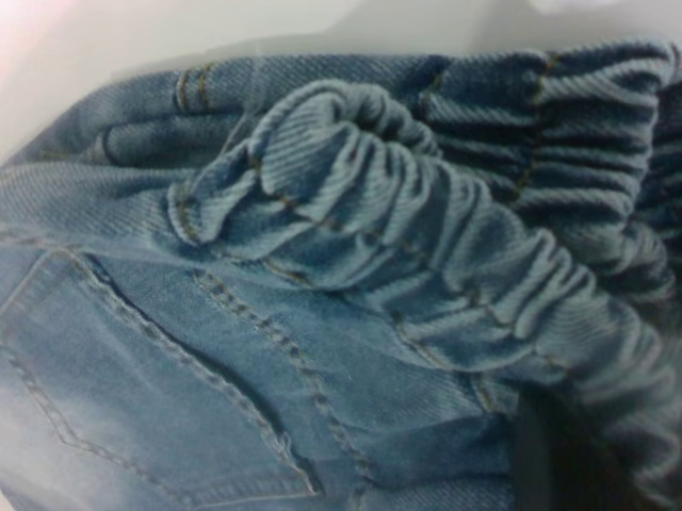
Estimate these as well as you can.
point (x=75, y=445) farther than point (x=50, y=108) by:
3 inches.
